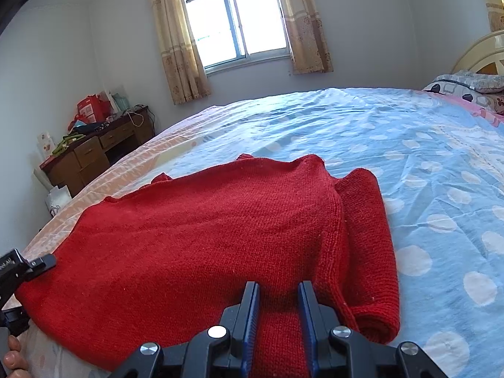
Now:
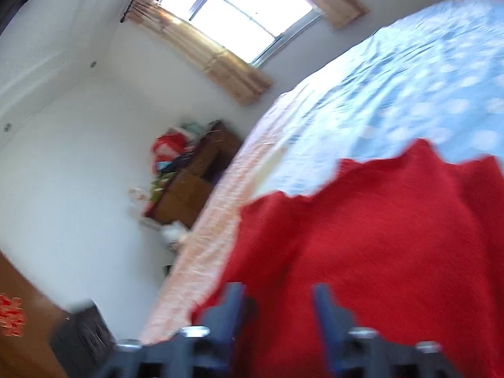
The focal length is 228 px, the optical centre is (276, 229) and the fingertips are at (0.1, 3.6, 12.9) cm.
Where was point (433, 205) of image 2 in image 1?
[307, 191]
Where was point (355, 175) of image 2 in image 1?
[249, 165]
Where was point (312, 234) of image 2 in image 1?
[195, 197]
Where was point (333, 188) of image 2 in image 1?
[226, 170]
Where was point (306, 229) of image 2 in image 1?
[188, 193]
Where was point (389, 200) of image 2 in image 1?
[271, 186]
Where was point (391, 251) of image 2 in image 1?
[262, 212]
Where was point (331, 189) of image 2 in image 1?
[223, 171]
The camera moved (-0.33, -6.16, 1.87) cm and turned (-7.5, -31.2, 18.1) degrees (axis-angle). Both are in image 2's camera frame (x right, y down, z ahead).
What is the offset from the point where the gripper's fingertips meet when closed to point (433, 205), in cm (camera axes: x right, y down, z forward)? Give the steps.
Same point in image 1: (307, 191)
Lens distortion: large, but it mostly cancels out here
Corrected for the turn = (307, 191) rotated by (7.5, 31.2, -18.1) degrees = (437, 111)
Parallax in y = 111 - 205 = -94 px
Pixels from centre = 111 - 229 = -118 px
Depth = (focal length × move down - pixels from centre × move ahead) / parallax = (228 × (-6.16) - (-118) × 1.87) / (-94) = (-1404.48 - (-220.66)) / (-94) = -1183.82 / (-94) = 12.6 cm
Right of the camera ≈ 10.6 cm
Down from the camera ≈ -1.7 cm
From the fingertips = (right, down, depth) - fingertips = (10.6, -1.7, 12.6) - (0.1, 3.6, 12.9) = (10.5, -5.3, -0.3) cm
Between the fingers? no
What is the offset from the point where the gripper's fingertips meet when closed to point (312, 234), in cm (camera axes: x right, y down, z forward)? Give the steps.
Same point in image 1: (195, 197)
Lens distortion: small
Corrected for the turn = (195, 197) rotated by (7.5, 31.2, -18.1) degrees = (310, 175)
Parallax in y = 175 - 234 = -59 px
Pixels from centre = 175 - 229 = -54 px
Depth = (focal length × move down - pixels from centre × move ahead) / parallax = (228 × (-6.16) - (-54) × 1.87) / (-59) = (-1404.48 - (-100.98)) / (-59) = -1303.5 / (-59) = 22.1 cm
Right of the camera = (x - centre x) × depth / focal length = (312 - 276) × 22.1 / 228 = 3.5 cm
Down from the camera = (y - centre y) × depth / focal length = (234 - 229) × 22.1 / 228 = 0.5 cm
From the fingertips = (right, down, depth) - fingertips = (3.5, 0.5, 22.1) - (0.1, 3.6, 12.9) = (3.4, -3.1, 9.2) cm
Between the fingers? no
